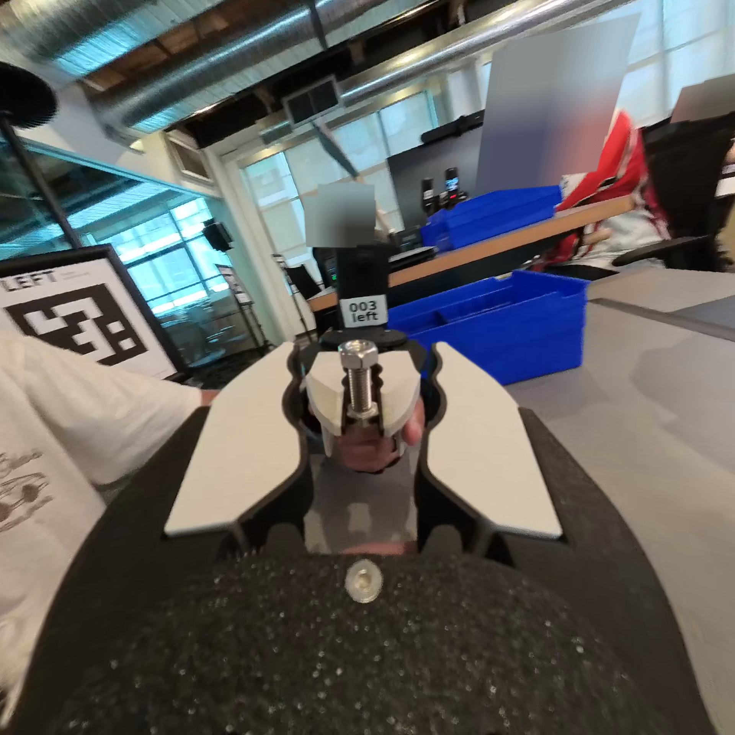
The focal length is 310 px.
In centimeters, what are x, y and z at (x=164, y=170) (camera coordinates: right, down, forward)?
(-229.3, -222.3, 348.8)

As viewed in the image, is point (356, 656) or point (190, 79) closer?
point (356, 656)

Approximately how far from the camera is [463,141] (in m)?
3.365

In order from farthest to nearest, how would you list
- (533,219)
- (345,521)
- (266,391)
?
1. (533,219)
2. (345,521)
3. (266,391)

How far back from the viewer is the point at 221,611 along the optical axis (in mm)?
46

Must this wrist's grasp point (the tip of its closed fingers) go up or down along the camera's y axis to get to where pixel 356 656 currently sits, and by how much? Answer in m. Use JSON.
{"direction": "down", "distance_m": 0.049}

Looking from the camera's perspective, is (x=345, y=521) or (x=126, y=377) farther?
(x=126, y=377)

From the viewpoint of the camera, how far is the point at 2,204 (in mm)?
3162

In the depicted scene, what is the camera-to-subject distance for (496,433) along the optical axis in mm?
82

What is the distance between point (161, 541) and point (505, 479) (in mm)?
72

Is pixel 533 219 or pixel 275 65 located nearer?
pixel 533 219

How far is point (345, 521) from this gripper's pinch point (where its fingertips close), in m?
0.192

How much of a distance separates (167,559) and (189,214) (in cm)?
548.1

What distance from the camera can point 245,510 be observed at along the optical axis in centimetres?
6.3

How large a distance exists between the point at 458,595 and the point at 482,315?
335 millimetres

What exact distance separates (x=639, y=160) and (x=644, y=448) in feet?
3.982

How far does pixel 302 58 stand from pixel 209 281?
2973mm

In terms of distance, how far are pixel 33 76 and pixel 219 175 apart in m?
3.594

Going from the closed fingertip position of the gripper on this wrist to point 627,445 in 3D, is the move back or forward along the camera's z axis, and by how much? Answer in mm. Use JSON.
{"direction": "forward", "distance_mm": 107}

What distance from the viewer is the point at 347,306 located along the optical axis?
0.270m

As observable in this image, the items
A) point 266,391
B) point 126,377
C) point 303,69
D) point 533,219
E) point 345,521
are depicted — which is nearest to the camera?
point 266,391

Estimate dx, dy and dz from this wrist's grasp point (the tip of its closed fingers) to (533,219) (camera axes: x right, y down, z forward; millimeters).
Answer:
(424, -368, 642)

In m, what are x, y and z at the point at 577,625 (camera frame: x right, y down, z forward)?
(0.031, 0.037, 0.045)

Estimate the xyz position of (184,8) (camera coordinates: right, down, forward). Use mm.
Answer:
(-1209, -2373, 2039)

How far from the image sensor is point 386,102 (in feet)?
13.681

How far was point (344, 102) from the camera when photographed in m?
3.717

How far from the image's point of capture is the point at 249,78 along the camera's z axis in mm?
2766
